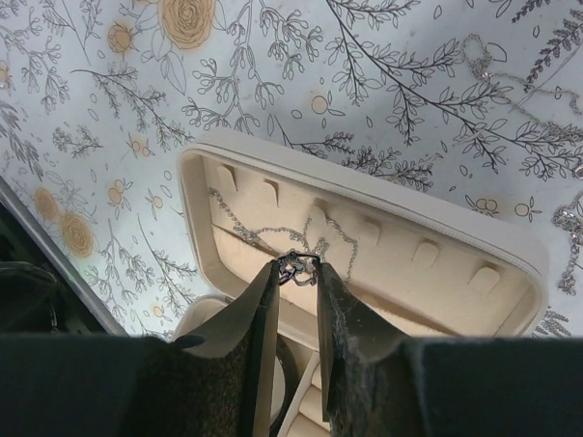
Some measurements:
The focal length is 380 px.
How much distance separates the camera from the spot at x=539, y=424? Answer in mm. Approx. 29 millimeters.
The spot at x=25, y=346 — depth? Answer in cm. Approx. 3.4 centimeters.
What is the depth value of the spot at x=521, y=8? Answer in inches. Approx. 5.8 inches.
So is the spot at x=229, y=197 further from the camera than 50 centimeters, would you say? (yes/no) No.
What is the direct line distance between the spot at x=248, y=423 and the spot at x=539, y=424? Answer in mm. Approx. 52 millimeters.
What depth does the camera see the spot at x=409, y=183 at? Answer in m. Approx. 0.184 meters.
